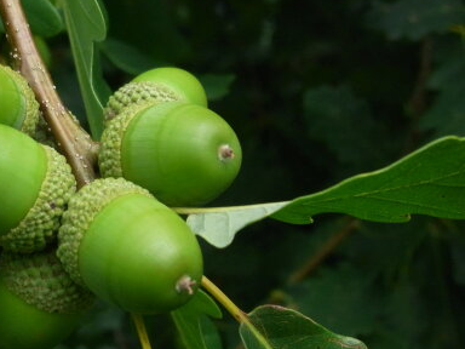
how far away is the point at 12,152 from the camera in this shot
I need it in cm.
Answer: It's about 24.3 cm away.
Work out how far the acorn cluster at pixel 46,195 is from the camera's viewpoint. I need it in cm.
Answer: 24.5 cm from the camera.
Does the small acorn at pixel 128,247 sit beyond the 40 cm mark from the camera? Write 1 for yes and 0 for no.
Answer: 0
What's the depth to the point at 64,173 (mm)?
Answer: About 249 mm from the camera.
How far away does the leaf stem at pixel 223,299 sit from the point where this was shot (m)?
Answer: Estimated at 0.256 m.
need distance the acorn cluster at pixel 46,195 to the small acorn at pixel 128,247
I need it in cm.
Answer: Around 2.0 cm, point to point.
